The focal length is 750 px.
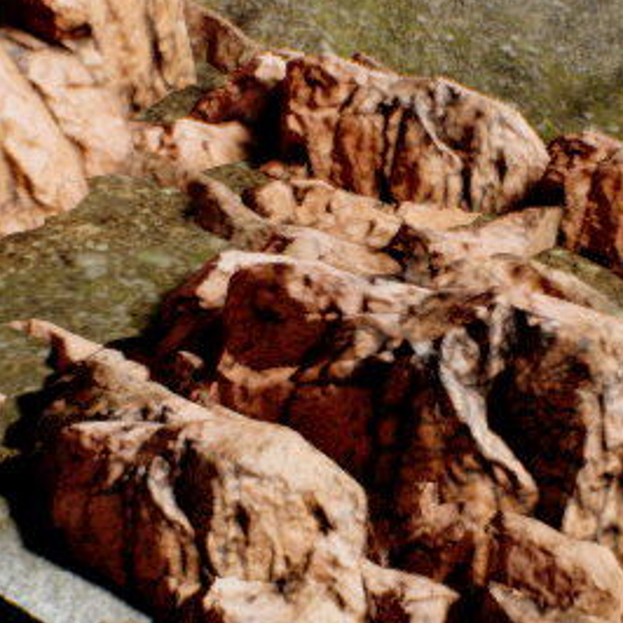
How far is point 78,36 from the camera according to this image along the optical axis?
144 feet

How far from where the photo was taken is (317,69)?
4772cm

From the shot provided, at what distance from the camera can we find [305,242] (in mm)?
35706

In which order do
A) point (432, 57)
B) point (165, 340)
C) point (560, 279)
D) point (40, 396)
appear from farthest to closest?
point (432, 57) > point (560, 279) > point (165, 340) > point (40, 396)

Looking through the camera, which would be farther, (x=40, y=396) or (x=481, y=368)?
(x=40, y=396)

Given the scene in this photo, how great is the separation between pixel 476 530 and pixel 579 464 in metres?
3.36

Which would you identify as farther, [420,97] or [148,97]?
[148,97]

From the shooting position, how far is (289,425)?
22860 mm

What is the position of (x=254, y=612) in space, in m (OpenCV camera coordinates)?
(-1.29, 7.29, 18.41)

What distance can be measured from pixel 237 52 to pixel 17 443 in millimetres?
41598

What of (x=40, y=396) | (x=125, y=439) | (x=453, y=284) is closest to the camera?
(x=125, y=439)

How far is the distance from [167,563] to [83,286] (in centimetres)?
1601

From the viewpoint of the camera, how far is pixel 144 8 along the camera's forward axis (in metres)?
48.4

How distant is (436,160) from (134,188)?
56.4 ft

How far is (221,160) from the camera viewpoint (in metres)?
46.7

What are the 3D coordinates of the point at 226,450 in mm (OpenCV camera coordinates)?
(-2158, 3708, 20394)

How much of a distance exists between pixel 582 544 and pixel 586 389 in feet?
14.0

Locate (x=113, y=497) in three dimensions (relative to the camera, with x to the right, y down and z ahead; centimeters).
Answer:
(-513, 496, 2080)

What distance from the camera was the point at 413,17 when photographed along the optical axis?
2915 inches

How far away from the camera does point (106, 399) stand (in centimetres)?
2370

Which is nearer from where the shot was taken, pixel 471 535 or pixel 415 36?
pixel 471 535

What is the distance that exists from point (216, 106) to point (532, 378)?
3624 cm

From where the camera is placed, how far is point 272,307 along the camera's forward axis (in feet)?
84.0
